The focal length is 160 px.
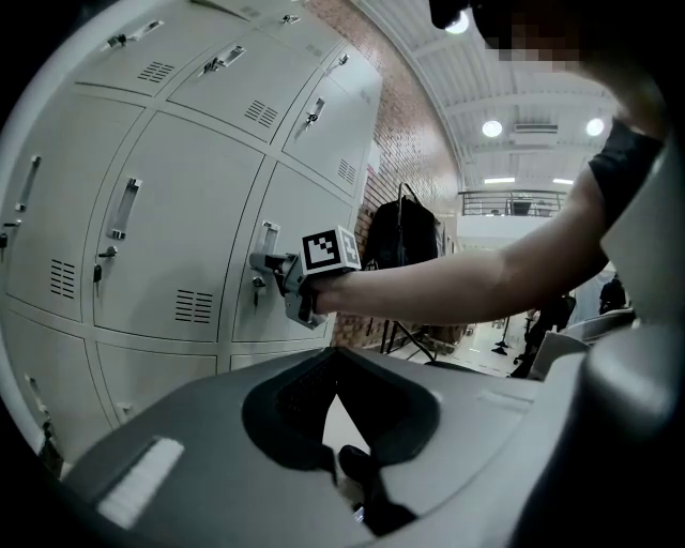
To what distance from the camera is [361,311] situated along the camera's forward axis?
0.220m

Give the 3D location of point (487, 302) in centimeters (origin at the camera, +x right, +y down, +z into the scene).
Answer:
(16.0, 3.3, 14.2)

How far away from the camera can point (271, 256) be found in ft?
0.901

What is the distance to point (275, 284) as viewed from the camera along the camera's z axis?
353mm

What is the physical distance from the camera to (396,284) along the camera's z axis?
0.199m

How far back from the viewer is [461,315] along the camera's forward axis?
0.531 feet

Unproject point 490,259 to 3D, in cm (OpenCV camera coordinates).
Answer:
(17.0, -1.5, 14.8)

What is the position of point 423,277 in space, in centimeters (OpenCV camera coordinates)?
(10.0, 0.6, 18.8)

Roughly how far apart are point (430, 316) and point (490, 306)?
7.1 centimetres

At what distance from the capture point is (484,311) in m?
0.147

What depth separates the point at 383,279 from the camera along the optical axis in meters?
0.207

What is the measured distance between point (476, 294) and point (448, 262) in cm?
5.1

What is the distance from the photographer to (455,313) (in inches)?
6.51

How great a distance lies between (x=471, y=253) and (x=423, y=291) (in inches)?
3.13

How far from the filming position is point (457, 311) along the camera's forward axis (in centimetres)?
16.3
